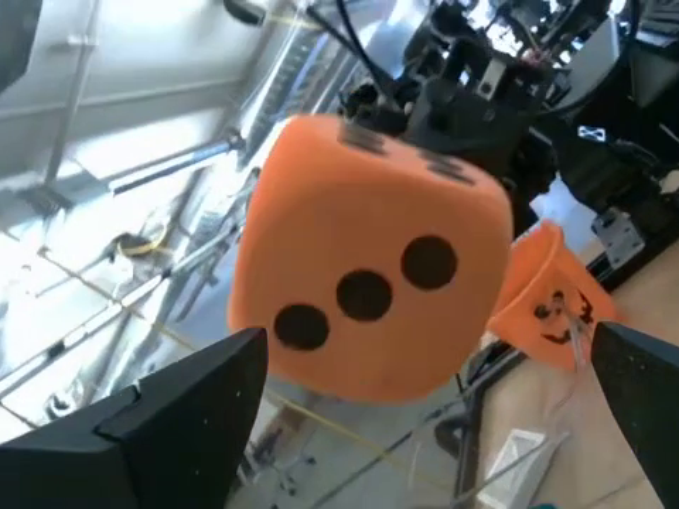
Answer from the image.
Prompt: Give the up/down error between the gripper's forward axis and the die, measured in the wrist camera view.
Response: It's 0.4 in up.

Prompt: How far must the end effector move forward until its tips are level with the die?
Response: 1.1 in in the pointing direction.

Prompt: Please say whether the die lies to the right of the robot's hand.
Response: No

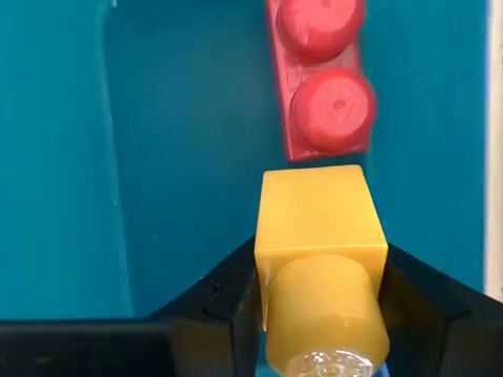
Prompt: Give the up/down error between the gripper's forward axis and the red brick seen at <322, 72>, measured in the wrist camera view.
Response: It's 2.1 in up.

Prompt: How far must the end effector move forward until its tips are level with the red brick seen at <322, 72>?
Response: 0.8 in in the pointing direction.

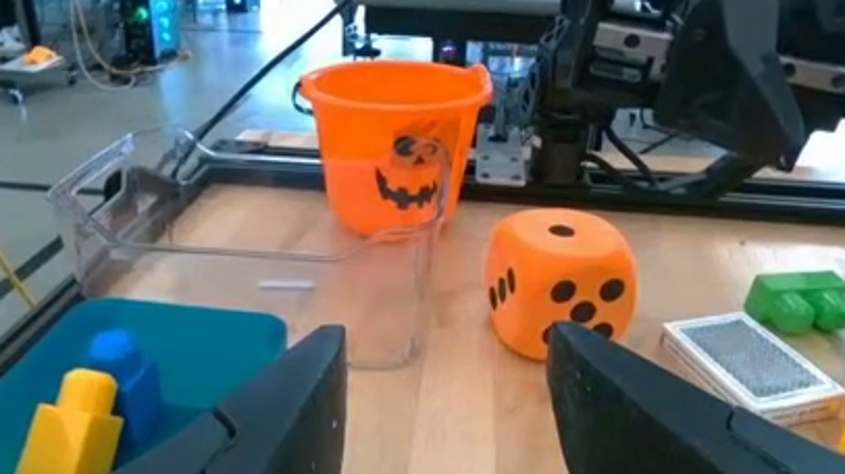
Prompt: How far must the end effector move forward until its tips are level with the orange die?
Response: 11.3 in in the pointing direction.

